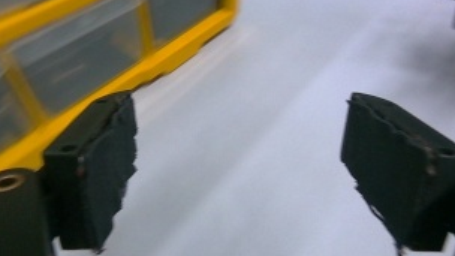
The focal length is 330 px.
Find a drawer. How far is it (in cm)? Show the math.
Pixel: (75, 54)
Edge pixels: (28, 81), (139, 25)
Apparent size = √((139 - 28)² + (81 - 25)²) = 124 px
Real size ≈ 10.7 cm
Depth = focal length × real size / apparent size = 330 × 10.7 / 124 = 28.5 cm
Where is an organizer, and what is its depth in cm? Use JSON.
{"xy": [51, 12], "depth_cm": 22.2}
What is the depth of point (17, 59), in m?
0.21
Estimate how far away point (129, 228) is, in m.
0.23
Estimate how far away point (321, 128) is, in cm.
29.9
